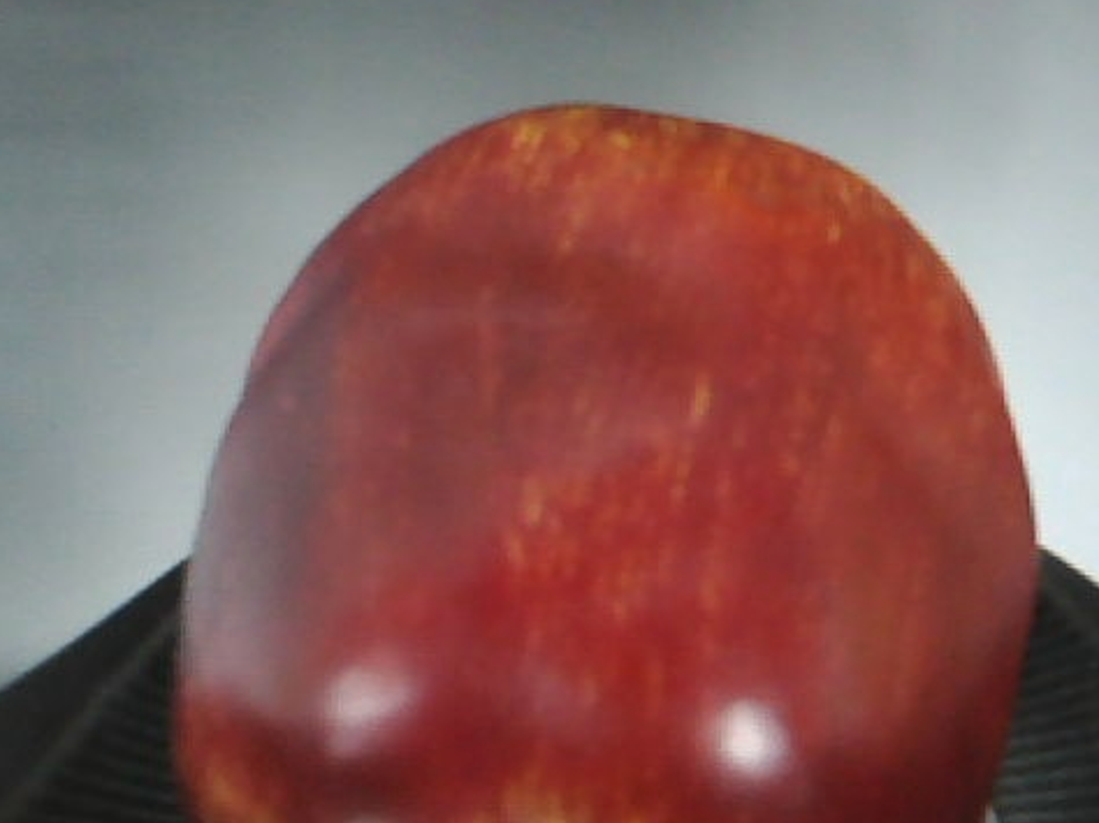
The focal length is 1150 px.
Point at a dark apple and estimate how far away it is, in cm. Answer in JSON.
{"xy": [608, 608], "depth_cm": 7.4}
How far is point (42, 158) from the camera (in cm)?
30.8
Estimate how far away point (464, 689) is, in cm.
8.1
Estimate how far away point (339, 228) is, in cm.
10.4
